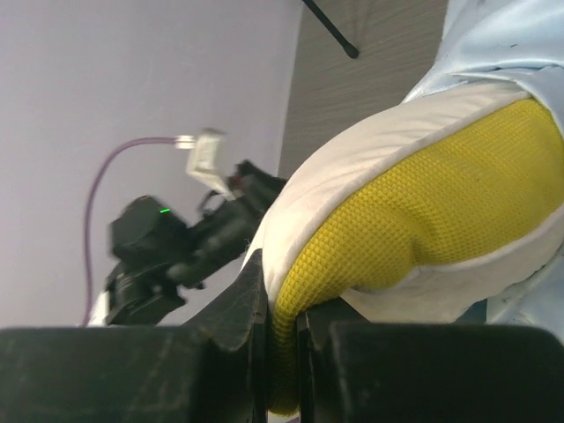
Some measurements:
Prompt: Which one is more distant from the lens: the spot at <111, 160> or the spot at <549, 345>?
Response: The spot at <111, 160>.

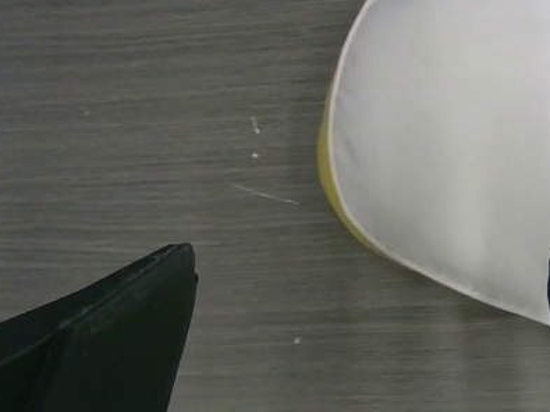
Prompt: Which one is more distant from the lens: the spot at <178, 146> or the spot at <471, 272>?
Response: The spot at <178, 146>.

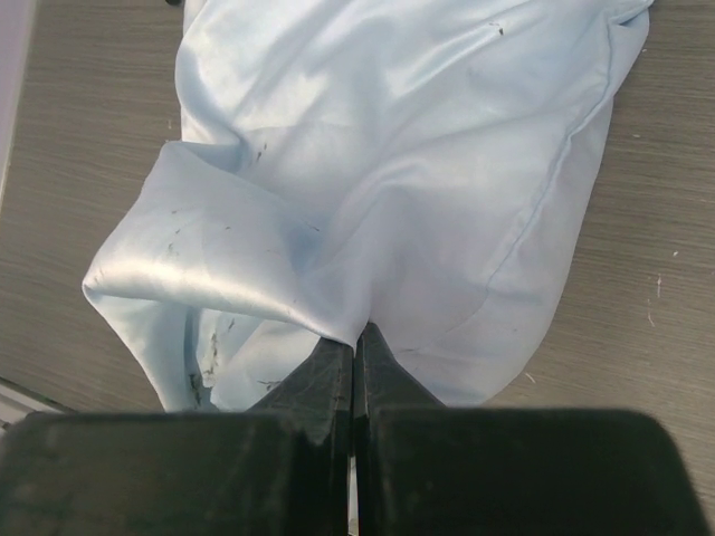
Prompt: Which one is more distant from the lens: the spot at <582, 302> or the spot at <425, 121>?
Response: The spot at <582, 302>.

